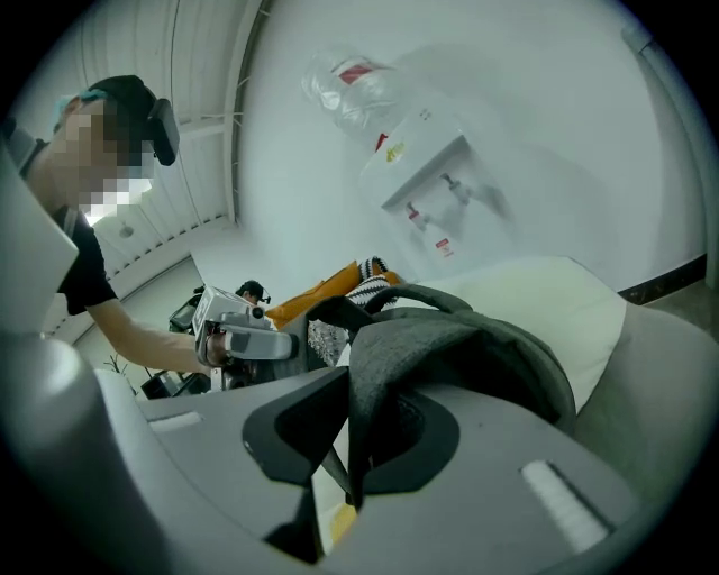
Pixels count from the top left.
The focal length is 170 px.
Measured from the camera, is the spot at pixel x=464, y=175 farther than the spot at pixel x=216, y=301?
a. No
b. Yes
b

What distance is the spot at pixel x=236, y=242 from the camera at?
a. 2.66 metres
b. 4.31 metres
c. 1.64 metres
a

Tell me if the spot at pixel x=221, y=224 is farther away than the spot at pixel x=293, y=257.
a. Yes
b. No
a

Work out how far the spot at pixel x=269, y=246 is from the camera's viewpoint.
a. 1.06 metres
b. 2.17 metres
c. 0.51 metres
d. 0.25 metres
b

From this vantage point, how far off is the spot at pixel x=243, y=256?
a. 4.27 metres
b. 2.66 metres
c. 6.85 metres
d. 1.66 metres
b

